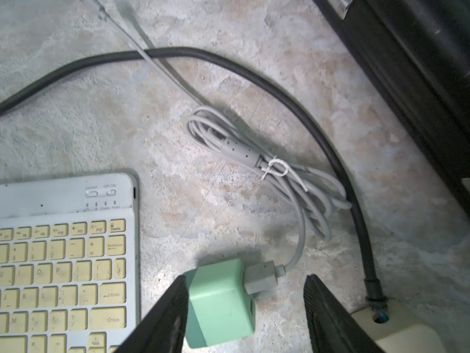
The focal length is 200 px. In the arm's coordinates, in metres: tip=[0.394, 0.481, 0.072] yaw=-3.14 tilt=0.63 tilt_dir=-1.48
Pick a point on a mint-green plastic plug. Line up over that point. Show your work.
Mint-green plastic plug: pixel (221, 302)
Going straight down, the gripper lands at: (247, 263)
Error right in the picture ≈ -0.016 m
Error up in the picture ≈ -0.020 m
Picture right, in the arm's axes = (cos(yaw), sin(yaw)) = (cos(-3.14), sin(-3.14)) = (-1.000, -0.002)
Picture up, in the arm's axes = (-sin(yaw), cos(yaw)) = (0.002, -1.000)
Move = error right × picture right + error up × picture up = -0.016 × (-1.000, -0.002) + (-0.020) × (0.002, -1.000) = (0.016, 0.020) m
New position = tip + move = (0.394, 0.481) + (0.016, 0.020) = (0.410, 0.501) m
Length of the move = √(0.016² + 0.020²) = 0.026 m
Already lined up (within 0.02 m)? 0.026 ≥ 0.02, so no
